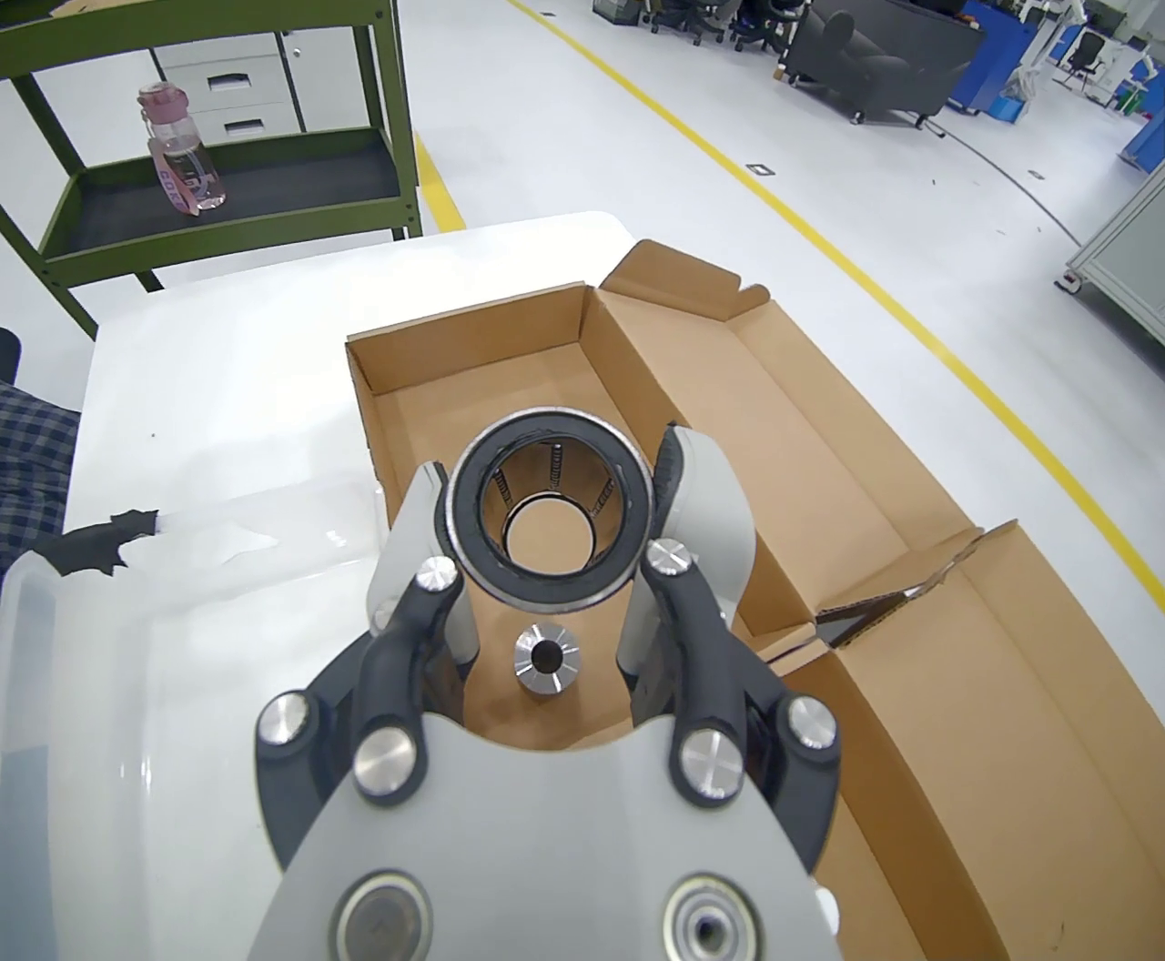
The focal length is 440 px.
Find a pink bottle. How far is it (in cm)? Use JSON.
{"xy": [176, 150], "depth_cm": 75.9}
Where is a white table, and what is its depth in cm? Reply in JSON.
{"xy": [227, 348], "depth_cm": 40.9}
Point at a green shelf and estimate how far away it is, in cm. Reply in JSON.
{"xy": [238, 187], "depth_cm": 87.6}
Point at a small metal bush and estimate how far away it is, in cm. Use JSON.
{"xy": [548, 657], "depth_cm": 24.2}
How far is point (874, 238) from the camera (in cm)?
179.2
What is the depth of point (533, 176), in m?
1.80
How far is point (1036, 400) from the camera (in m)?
1.36
